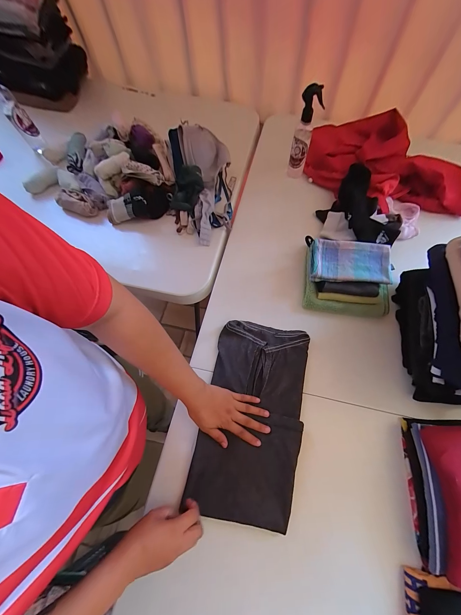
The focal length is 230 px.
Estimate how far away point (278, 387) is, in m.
0.47
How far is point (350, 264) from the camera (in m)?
0.53
